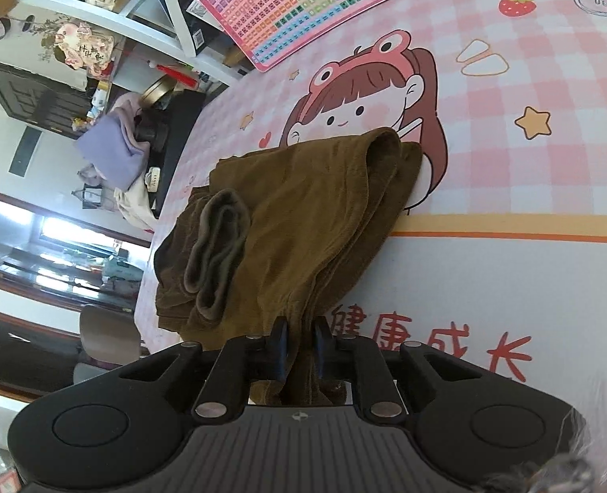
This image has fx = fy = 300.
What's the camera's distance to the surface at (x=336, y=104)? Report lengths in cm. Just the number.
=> 27.3
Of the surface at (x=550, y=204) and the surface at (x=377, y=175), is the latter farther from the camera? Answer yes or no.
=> Yes.
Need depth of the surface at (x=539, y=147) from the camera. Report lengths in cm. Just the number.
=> 12.3
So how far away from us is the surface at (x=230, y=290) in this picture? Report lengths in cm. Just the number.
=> 27.1
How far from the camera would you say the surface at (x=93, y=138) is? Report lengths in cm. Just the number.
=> 63.3
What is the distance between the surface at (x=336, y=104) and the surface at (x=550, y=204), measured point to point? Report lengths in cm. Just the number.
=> 22.1
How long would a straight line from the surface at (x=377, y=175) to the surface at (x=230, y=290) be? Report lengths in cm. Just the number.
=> 17.2
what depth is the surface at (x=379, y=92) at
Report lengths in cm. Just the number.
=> 23.1
